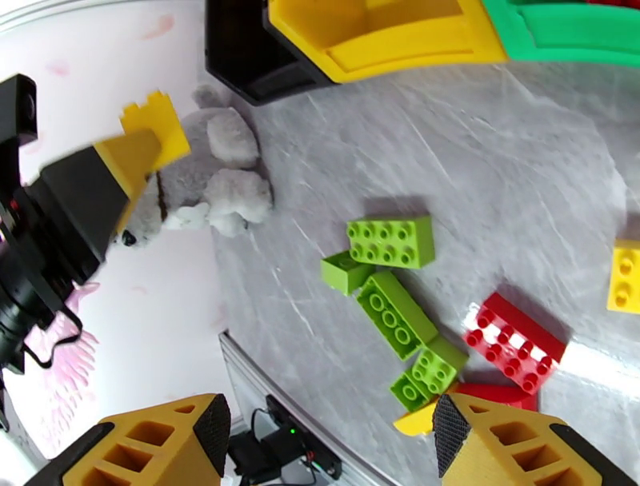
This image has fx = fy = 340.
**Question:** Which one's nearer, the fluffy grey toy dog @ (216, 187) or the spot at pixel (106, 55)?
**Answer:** The fluffy grey toy dog @ (216, 187).

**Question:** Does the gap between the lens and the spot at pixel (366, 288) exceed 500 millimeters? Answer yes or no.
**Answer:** No.

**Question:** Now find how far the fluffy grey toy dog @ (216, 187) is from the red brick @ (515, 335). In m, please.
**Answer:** ~0.30 meters.

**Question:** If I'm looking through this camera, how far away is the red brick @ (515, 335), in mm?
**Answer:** ~167 millimeters.

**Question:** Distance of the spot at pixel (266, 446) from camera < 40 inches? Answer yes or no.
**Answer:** Yes.

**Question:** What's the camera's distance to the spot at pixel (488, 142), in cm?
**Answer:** ~17 centimeters.

